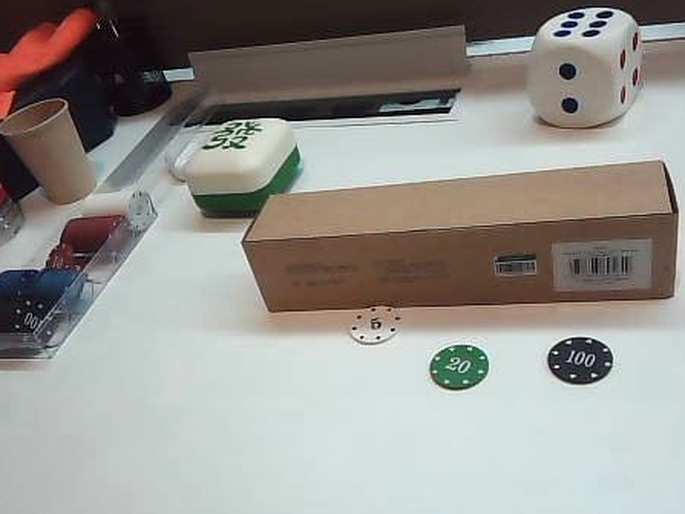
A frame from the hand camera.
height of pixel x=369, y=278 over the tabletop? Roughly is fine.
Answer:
3cm
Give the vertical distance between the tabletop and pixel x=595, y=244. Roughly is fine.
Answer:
5cm
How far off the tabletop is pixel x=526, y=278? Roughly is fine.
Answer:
2cm
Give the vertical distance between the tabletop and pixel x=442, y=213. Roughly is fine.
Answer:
7cm
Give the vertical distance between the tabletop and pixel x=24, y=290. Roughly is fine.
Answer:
4cm
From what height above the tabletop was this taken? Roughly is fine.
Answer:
33cm
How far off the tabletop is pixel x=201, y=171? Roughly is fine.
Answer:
5cm
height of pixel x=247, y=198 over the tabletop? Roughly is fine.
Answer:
2cm
